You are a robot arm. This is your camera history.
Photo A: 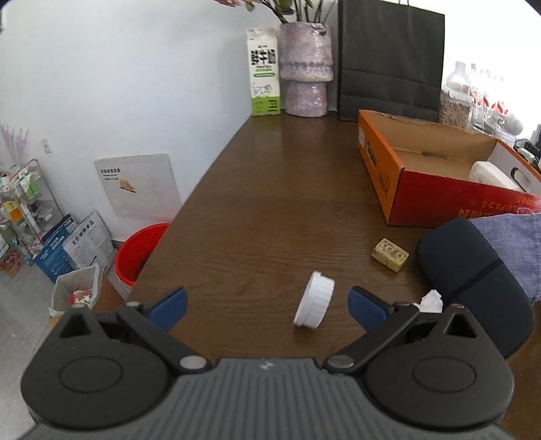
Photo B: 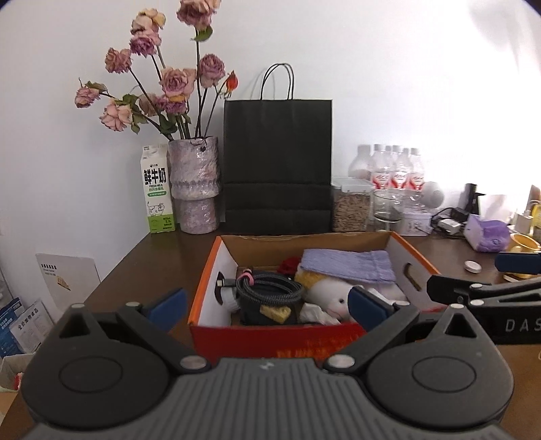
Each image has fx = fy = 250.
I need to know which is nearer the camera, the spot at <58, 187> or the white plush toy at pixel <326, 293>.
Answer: The white plush toy at pixel <326, 293>
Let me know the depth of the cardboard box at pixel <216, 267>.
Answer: Roughly 0.366 m
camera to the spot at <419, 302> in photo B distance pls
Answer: Roughly 0.324 m
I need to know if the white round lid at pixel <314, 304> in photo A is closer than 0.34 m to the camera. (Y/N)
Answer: Y
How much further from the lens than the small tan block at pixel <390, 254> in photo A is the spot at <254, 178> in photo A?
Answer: Roughly 0.140 m
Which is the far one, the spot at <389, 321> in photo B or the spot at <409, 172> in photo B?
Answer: The spot at <409, 172> in photo B
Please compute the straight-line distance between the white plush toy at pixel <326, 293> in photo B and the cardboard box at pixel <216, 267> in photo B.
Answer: Roughly 0.162 m
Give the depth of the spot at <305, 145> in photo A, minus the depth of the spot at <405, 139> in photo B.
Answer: -0.196 m
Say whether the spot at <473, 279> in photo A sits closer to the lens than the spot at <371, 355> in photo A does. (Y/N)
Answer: N
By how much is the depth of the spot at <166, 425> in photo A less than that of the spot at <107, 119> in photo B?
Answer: 0.378 m
